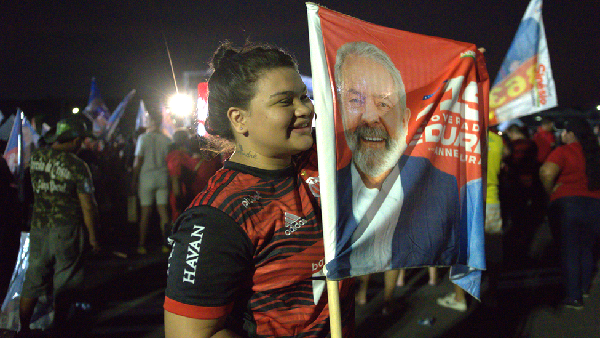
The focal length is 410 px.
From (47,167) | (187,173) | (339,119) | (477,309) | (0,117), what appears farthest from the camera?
(0,117)

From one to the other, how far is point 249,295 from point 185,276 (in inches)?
10.7

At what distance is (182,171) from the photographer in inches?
260

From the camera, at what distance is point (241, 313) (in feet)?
4.72

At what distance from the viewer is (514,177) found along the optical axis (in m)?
7.76

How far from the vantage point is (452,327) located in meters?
4.16

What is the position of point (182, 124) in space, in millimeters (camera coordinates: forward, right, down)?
(8430, -2429, -931)

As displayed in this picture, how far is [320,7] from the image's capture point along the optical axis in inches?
60.9

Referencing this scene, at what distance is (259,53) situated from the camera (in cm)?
157

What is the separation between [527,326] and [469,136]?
334 centimetres

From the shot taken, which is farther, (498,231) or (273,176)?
(498,231)

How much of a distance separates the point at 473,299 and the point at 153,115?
5.36 m

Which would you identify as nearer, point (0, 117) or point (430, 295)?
point (430, 295)

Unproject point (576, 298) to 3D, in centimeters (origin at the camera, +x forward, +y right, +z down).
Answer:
(455, 310, 145)

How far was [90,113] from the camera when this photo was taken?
37.6 ft

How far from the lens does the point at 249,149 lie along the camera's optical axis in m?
1.58

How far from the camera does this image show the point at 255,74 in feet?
4.97

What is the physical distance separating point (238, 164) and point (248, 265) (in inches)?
15.7

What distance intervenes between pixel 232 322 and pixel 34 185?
11.4 ft

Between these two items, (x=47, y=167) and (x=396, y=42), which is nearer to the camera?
(x=396, y=42)

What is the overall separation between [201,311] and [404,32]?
134cm

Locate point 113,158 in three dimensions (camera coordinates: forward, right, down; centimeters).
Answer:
(1052, -483, -27)

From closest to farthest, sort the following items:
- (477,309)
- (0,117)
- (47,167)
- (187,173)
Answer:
(47,167)
(477,309)
(187,173)
(0,117)
